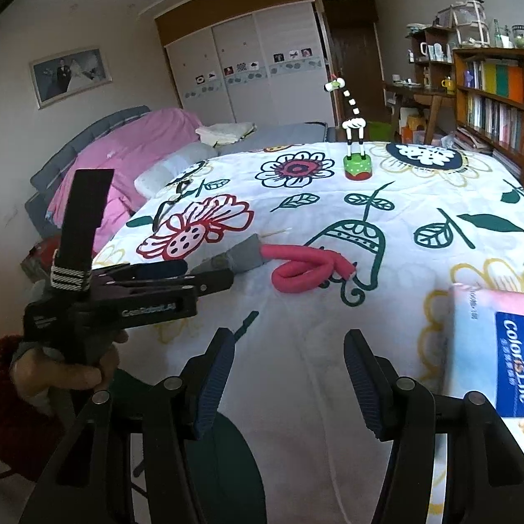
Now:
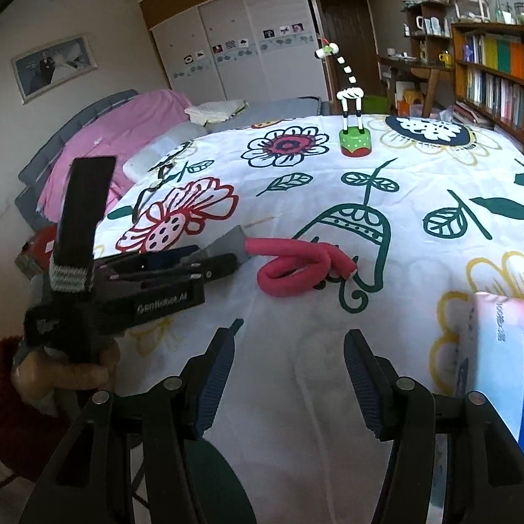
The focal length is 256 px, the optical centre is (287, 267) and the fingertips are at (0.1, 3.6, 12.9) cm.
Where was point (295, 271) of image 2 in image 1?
[304, 272]
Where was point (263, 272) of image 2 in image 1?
[276, 272]
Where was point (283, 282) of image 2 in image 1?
[293, 281]
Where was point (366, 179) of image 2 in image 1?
[366, 200]
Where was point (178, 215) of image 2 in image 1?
[198, 225]
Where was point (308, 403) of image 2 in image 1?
[313, 381]
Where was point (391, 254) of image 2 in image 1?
[385, 261]
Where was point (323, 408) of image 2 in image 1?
[327, 383]
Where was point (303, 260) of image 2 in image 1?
[311, 264]
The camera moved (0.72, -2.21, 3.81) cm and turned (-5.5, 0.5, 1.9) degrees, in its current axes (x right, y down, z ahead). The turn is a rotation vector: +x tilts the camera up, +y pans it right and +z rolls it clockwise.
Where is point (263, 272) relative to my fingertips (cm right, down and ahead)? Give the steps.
In image 1: (276, 272)
Lens distortion: small
Without the rotation = (276, 272) rotated by (5.5, -0.5, -1.9) degrees = (273, 248)
Shift in y = 248 − 272 = -24 px
Pixels from centre = 248 − 267 = -19 px
Depth = (focal length × move down − pixels from centre × move ahead) ÷ shift = (256 × (-2.21) − (-19) × 3.81) ÷ (-24) = (-565.76 − (-72.39)) ÷ (-24) = -493.37 ÷ (-24) = 20.6 cm
Right of the camera = (x − centre x) × depth ÷ focal length = (263 − 287) × 20.6 ÷ 256 = -1.9 cm
Down from the camera = (y − centre y) × depth ÷ focal length = (272 − 267) × 20.6 ÷ 256 = 0.4 cm
Offset = (right, down, depth) − fingertips = (-1.9, 0.4, 20.6) − (0.1, 3.6, 12.9) = (-2.0, -3.2, 7.7) cm
Between the fingers? no
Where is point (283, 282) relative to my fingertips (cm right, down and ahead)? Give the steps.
In image 1: (293, 281)
Lens distortion: small
Without the rotation = (293, 281) rotated by (5.5, -0.5, -1.9) degrees = (291, 256)
Shift in y = 256 − 282 = -26 px
Pixels from centre = 256 − 267 = -11 px
Depth = (focal length × move down − pixels from centre × move ahead) ÷ shift = (256 × (-2.21) − (-11) × 3.81) ÷ (-26) = (-565.76 − (-41.91)) ÷ (-26) = -523.85 ÷ (-26) = 20.1 cm
Right of the camera = (x − centre x) × depth ÷ focal length = (283 − 287) × 20.1 ÷ 256 = -0.3 cm
Down from the camera = (y − centre y) × depth ÷ focal length = (282 − 267) × 20.1 ÷ 256 = 1.2 cm
Offset = (right, down, depth) − fingertips = (-0.3, 1.2, 20.1) − (0.1, 3.6, 12.9) = (-0.4, -2.4, 7.2) cm
Between the fingers? no
